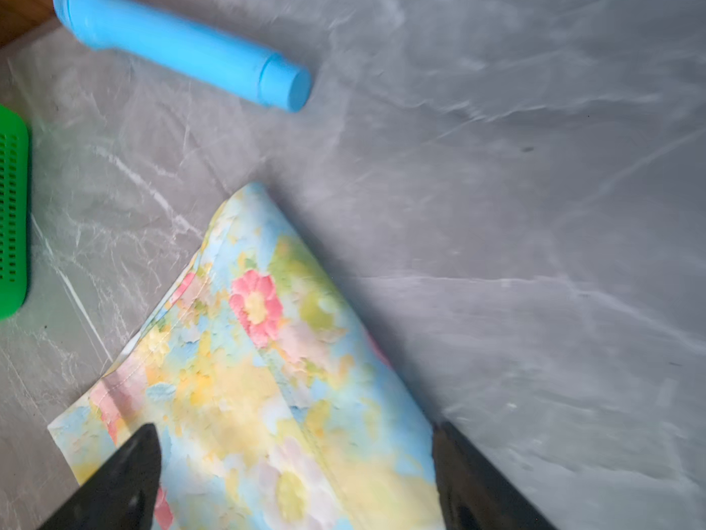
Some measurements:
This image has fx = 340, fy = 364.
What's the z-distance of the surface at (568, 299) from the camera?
0.179 m.

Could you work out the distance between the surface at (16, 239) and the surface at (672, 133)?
0.470 m.

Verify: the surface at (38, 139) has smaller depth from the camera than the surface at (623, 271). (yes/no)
No.

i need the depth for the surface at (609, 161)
0.174 m.

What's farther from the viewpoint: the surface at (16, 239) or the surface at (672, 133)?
The surface at (16, 239).

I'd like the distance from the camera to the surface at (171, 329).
0.237 m.

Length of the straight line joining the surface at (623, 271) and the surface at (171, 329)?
0.264 m.

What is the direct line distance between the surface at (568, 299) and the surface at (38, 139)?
0.453 m.

